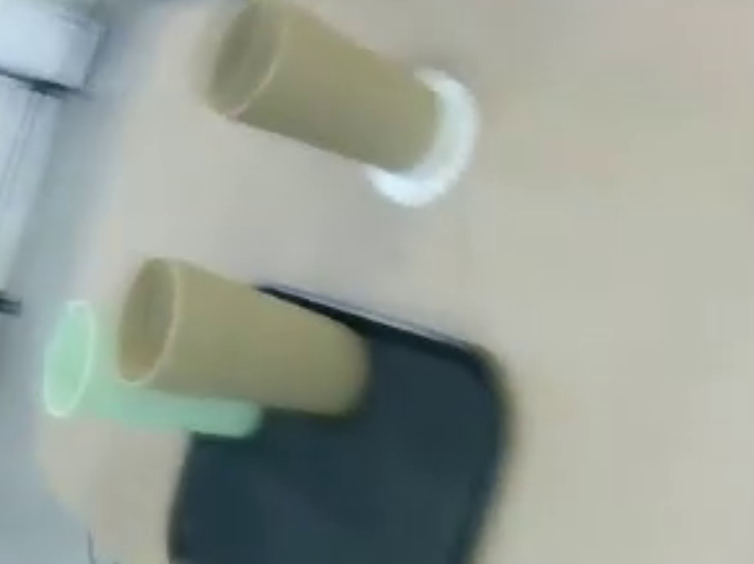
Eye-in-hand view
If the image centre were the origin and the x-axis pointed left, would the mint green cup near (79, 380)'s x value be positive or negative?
positive
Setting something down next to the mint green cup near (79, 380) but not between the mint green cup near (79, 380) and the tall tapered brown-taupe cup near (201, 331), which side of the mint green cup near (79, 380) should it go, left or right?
left
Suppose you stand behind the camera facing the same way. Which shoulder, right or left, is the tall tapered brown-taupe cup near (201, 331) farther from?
right
